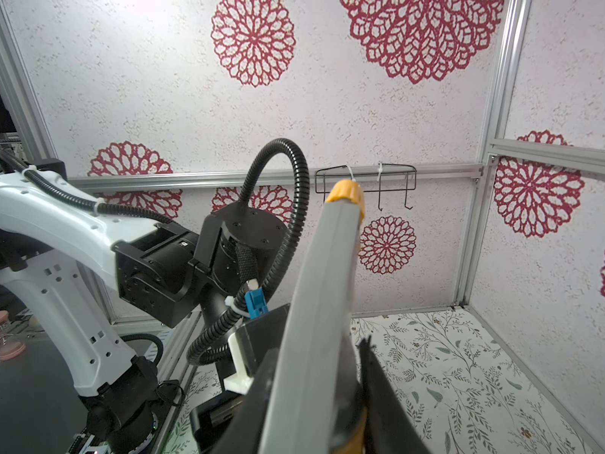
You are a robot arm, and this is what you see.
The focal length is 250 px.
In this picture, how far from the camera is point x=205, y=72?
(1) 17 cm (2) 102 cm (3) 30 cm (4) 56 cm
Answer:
(4) 56 cm
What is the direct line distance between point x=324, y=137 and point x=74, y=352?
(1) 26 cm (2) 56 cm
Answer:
(2) 56 cm
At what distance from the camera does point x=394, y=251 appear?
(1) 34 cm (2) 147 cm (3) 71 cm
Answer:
(3) 71 cm
